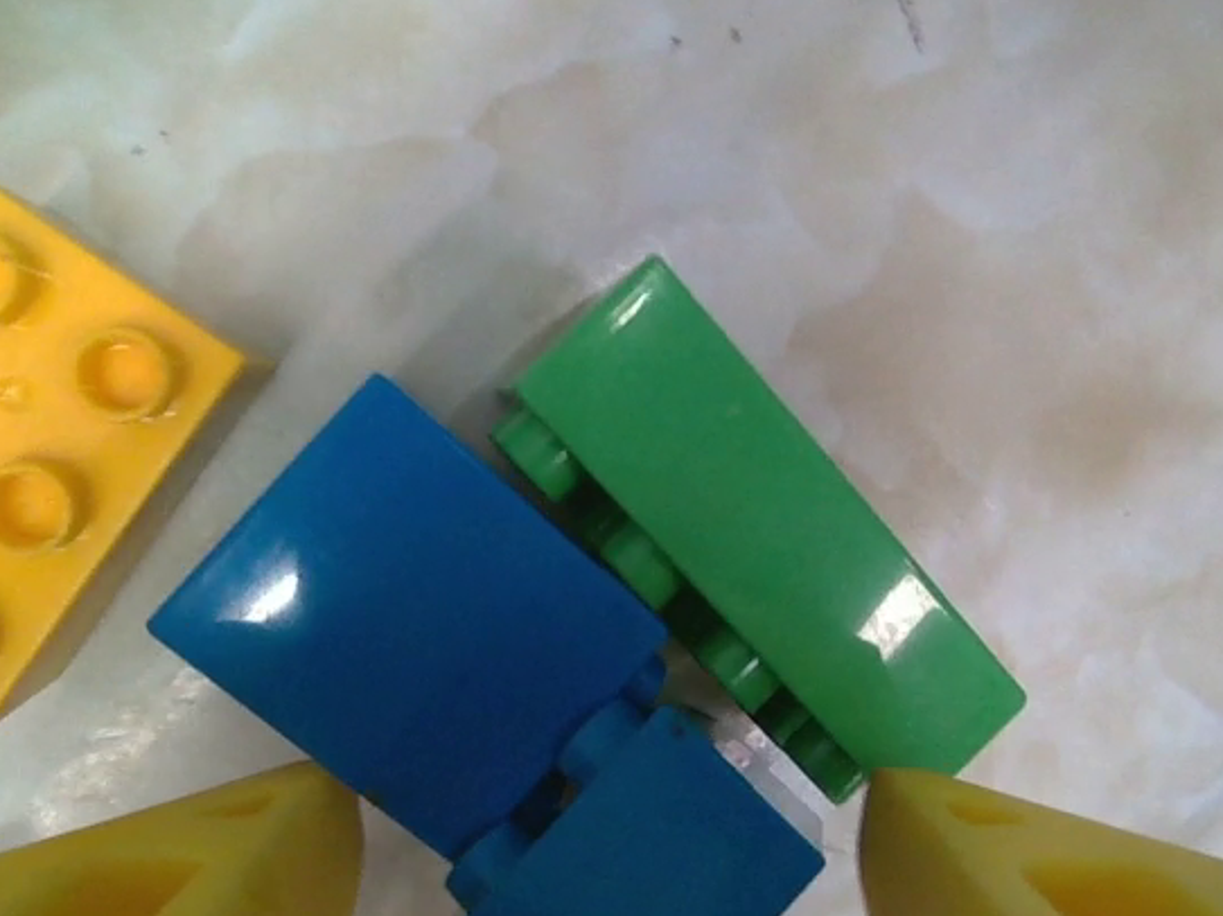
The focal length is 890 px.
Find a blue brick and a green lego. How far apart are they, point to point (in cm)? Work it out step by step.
Blue brick: at (396, 612), depth ≈ 8.2 cm
Green lego: at (646, 427), depth ≈ 8.6 cm
Difference across the image ≈ 2.9 cm
Depth difference = 8.6 - 8.2 = 0.4 cm
Straight-line distance = √(difference across the image² + depth difference²) = √(2.9² + 0.4²) = 2.9 cm
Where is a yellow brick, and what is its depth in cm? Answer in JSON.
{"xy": [55, 386], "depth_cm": 8.8}
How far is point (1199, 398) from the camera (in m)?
0.134
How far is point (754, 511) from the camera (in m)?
0.089
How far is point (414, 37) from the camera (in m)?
0.109
